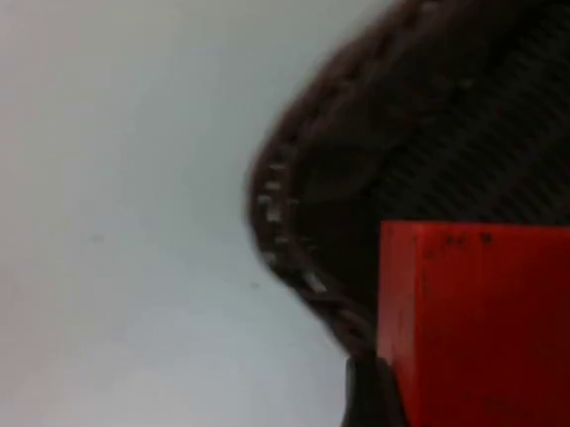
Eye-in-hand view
Operator: What is the true 3D distance from the point at 399,412 to the point at 458,7, in inches?
Robot: Around 5.8 in.
Operator: Depth of the point at 399,412 from the viewer, in inches?
Robot: Around 3.5 in.
Operator: Depth reading at the point at 412,198, in inches?
Robot: 9.7 in or so.
